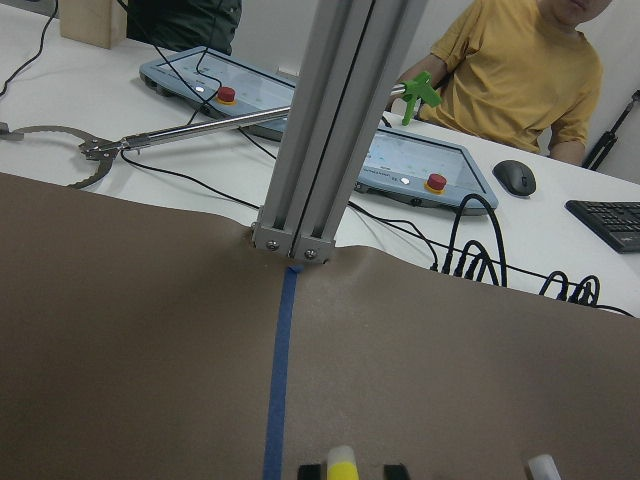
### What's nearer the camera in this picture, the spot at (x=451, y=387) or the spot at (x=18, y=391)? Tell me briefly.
The spot at (x=18, y=391), I think.

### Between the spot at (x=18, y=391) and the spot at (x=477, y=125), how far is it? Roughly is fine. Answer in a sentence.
It's about 142cm.

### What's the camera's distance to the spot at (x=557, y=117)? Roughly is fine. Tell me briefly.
146cm or so.

